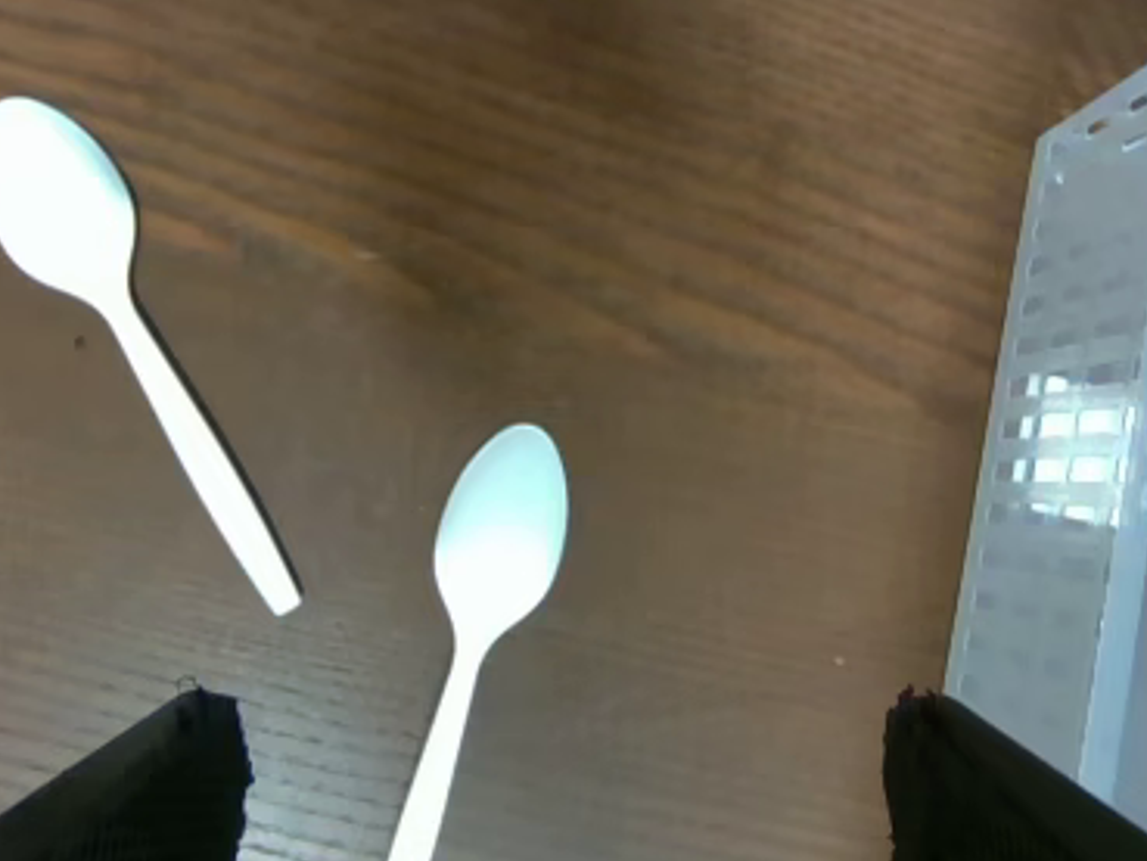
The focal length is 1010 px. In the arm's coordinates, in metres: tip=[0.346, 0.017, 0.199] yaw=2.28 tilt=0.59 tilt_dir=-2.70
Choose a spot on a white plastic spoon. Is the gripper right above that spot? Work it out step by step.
White plastic spoon: at (502, 529)
Going straight down, the gripper lands at: (424, 575)
Offset right in the image ≈ 0.022 m
Offset up in the image ≈ 0.014 m
Image right, in the arm's axes = (cos(yaw), sin(yaw)) = (cos(2.28), sin(2.28)) = (-0.651, 0.759)
Image up, in the arm's axes = (-sin(yaw), cos(yaw)) = (-0.759, -0.651)
Move = offset right × image right + offset up × image up = 0.022 × (-0.651, 0.759) + 0.014 × (-0.759, -0.651) = (-0.025, 0.008) m
Goal = tip + move = (0.346, 0.017) + (-0.025, 0.008) = (0.321, 0.025) m
Distance to move = √((-0.025)² + 0.008²) = 0.026 m
Lined up (within 0.02 m)? 0.026 ≥ 0.02, so no
